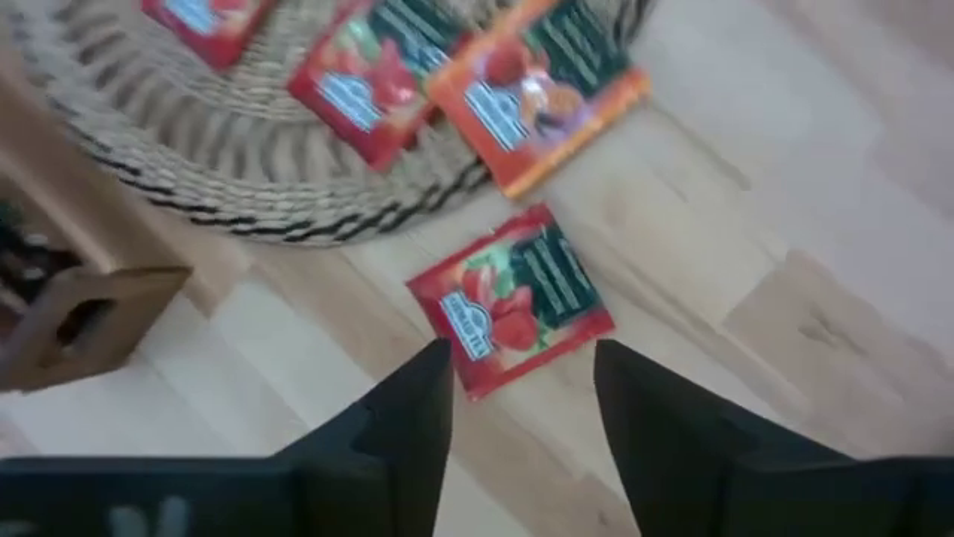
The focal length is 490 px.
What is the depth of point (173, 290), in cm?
25.8
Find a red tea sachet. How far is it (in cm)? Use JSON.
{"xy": [509, 297], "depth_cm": 22.4}
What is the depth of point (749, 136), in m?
0.205
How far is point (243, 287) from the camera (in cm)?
25.4
